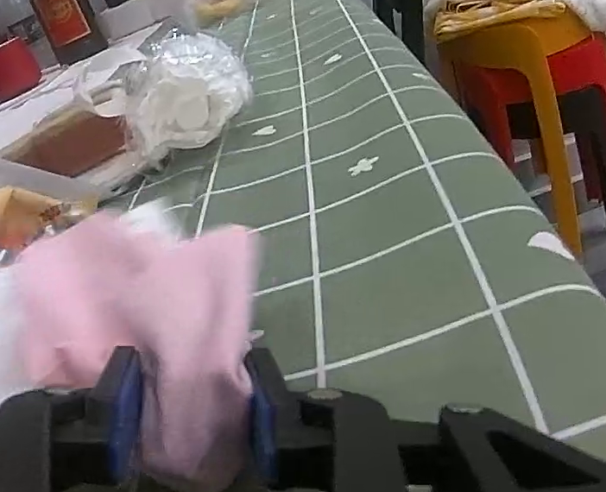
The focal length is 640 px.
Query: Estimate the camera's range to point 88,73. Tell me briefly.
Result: 873mm.
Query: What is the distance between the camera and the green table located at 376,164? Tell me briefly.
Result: Roughly 272mm.
